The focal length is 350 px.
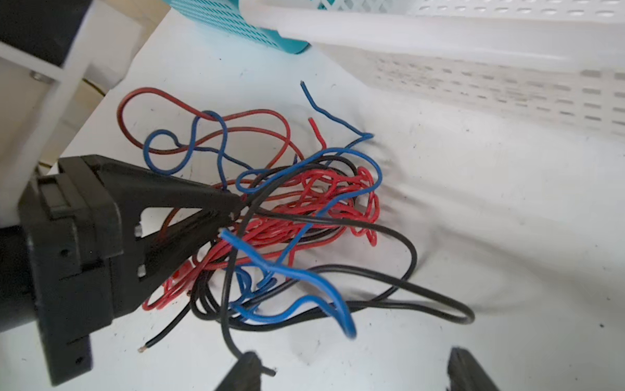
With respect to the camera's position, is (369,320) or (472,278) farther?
(369,320)

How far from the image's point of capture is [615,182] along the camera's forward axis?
0.511 feet

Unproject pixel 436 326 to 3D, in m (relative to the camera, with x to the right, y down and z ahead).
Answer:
(0.065, 0.063, 0.179)

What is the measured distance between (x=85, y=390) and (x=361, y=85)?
12.48 inches

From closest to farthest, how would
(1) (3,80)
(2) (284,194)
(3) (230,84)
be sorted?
(1) (3,80) → (2) (284,194) → (3) (230,84)

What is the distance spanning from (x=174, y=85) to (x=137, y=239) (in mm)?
340

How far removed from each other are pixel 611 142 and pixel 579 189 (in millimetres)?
30

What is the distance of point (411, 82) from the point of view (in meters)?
0.20

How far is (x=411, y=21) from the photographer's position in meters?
0.13

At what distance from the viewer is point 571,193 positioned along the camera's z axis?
0.542ft

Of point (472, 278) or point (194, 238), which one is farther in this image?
point (194, 238)

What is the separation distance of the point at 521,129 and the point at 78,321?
23.2cm

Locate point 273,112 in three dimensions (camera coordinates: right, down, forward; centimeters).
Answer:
(-3.3, -7.2, 32.0)

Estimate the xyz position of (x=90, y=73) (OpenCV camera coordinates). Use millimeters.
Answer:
(-88, -47, 150)

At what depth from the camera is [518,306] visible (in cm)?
16.1

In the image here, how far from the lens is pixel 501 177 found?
188 millimetres

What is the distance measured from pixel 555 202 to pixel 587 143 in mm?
36

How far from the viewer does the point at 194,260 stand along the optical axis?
217mm

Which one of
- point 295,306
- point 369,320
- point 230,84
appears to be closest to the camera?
point 369,320

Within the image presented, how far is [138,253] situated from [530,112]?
0.678 ft

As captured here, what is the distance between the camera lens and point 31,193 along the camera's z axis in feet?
0.52

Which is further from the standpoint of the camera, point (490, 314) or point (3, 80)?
point (490, 314)

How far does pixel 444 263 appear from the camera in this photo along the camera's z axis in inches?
7.44
